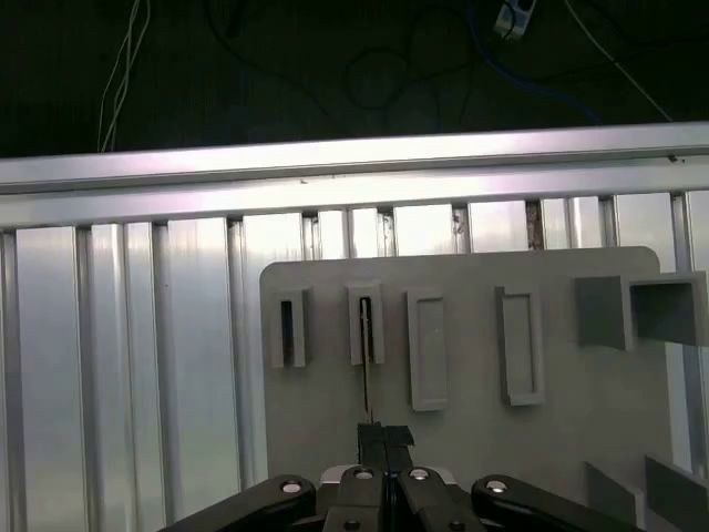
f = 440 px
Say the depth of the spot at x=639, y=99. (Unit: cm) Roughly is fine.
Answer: 109 centimetres
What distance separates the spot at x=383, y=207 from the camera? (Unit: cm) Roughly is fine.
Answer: 24 centimetres
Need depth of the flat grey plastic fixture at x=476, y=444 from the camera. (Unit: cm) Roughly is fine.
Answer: 22 centimetres
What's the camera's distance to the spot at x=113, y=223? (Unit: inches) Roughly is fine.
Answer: 9 inches
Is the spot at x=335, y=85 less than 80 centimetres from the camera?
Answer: no
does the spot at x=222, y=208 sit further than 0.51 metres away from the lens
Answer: no
